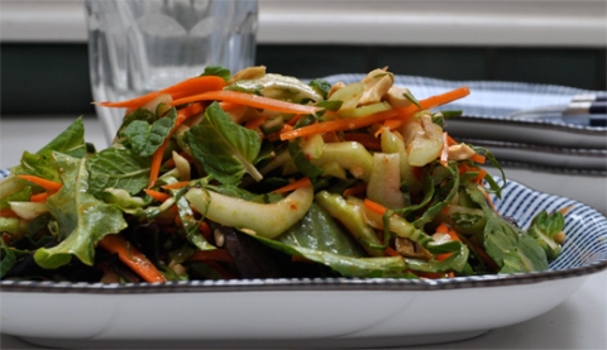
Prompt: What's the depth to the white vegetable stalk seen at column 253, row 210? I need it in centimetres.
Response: 55.3 cm.

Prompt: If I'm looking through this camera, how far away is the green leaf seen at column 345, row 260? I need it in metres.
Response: 0.542 m.

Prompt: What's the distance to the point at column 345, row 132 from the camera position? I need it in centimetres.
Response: 60.5 cm.

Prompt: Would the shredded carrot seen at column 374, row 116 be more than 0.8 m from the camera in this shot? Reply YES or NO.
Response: NO.

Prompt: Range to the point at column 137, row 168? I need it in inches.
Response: 23.1 in.

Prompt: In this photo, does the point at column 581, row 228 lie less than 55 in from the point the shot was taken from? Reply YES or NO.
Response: YES.

